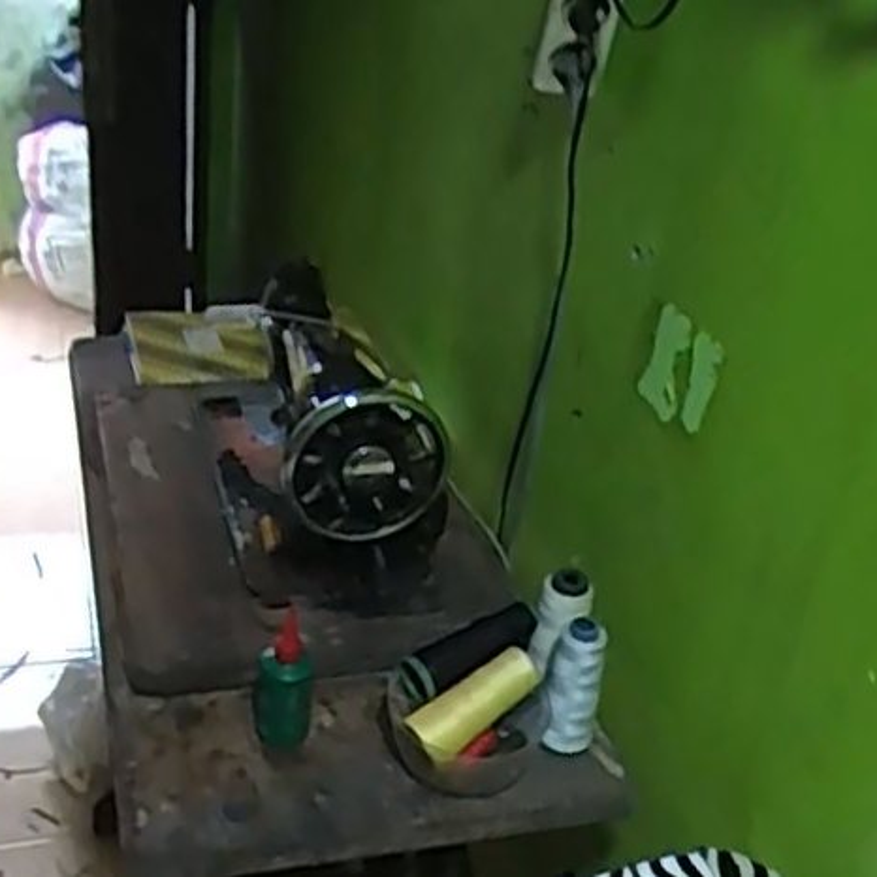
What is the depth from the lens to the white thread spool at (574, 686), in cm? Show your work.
Edges: (581, 617), (564, 755)
Real size across the view ≈ 10.7 cm
Apparent size = √((581 - 564)² + (755 - 617)²) = 139 px
Focal length ≈ 1170 px
Distance = focal length · real size / apparent size = 1170 · 10.7 / 139 = 90.1 cm
